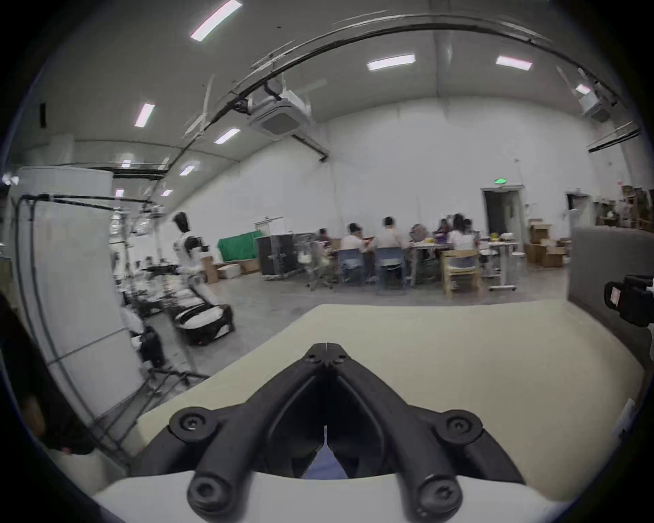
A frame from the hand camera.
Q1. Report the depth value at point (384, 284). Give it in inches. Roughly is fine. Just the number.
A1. 147

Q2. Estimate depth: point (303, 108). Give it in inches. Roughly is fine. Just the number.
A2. 109

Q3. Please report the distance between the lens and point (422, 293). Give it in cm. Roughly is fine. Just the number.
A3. 291

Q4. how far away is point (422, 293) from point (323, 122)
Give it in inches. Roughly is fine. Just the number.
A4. 260

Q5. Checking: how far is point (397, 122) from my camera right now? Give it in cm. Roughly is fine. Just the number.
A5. 489

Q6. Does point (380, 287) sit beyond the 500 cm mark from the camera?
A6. No

